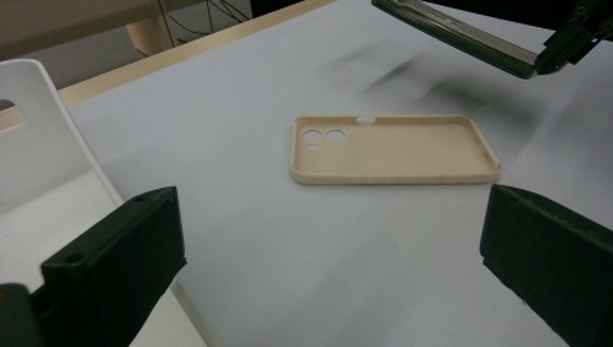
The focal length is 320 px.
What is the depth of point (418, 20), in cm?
29.4
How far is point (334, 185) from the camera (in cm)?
25.3
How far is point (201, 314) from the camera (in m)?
0.182
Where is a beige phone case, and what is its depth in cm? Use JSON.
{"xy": [391, 149], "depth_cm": 28.1}
